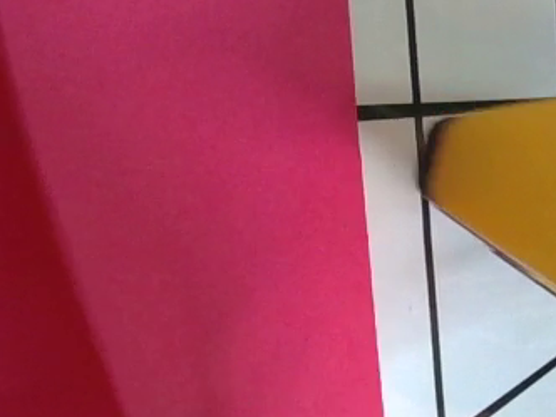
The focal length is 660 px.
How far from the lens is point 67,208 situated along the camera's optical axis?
11.4 cm

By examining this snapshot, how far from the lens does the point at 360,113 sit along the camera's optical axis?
16.7 cm

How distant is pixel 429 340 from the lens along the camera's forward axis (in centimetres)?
18.8

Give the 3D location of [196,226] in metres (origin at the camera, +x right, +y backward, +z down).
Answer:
(-0.016, -0.131, 0.004)

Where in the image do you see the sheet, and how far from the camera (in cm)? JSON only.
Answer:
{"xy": [176, 164], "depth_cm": 12.8}

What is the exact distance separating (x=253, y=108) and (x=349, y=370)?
6.9cm

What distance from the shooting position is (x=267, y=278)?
14.4 centimetres

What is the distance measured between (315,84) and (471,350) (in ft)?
0.34

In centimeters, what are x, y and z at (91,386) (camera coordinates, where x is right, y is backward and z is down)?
(-3.2, -11.7, 3.1)

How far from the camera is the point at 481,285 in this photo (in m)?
0.21

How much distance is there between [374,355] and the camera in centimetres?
17.0

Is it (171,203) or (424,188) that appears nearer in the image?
(171,203)

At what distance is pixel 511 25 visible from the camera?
8.76 inches

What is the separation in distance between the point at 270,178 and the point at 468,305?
92 millimetres

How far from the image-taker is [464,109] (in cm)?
20.1

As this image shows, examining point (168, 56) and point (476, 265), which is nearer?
point (168, 56)

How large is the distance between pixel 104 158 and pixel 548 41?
0.619ft

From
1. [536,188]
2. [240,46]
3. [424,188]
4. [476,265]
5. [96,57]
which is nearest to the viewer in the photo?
[536,188]
